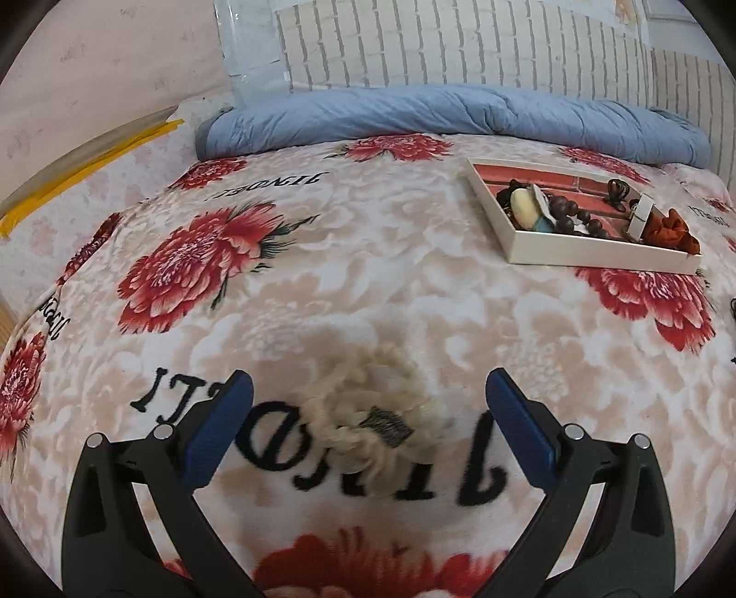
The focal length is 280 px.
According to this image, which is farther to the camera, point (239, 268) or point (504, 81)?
point (504, 81)

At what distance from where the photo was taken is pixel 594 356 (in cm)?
15.5

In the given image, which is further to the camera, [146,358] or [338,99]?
[338,99]

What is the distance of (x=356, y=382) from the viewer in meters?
0.158

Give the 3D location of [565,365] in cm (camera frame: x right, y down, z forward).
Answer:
(13.5, 4.9, 15.6)

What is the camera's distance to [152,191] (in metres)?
0.609

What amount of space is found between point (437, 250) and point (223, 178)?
63.2 centimetres

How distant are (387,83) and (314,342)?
1.155m

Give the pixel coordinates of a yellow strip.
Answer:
(96, 167)

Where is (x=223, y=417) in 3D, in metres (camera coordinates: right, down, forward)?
(-0.049, 0.043, 0.081)

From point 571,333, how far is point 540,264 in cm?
8.1

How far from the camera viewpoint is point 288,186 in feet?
1.500

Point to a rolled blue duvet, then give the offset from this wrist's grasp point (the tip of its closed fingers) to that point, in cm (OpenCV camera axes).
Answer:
[451, 115], offset (22.8, -51.6, 51.0)

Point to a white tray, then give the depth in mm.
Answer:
(594, 252), 207 mm

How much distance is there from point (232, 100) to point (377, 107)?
713 mm

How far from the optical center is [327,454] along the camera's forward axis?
135 millimetres

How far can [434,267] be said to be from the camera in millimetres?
243

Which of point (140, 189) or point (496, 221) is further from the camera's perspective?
point (140, 189)

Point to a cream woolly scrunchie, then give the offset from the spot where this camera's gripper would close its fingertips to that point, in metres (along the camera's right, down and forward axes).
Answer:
[368,414], offset (0.001, 0.028, 0.007)

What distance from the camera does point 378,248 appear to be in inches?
10.77

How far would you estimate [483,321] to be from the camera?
0.633 feet
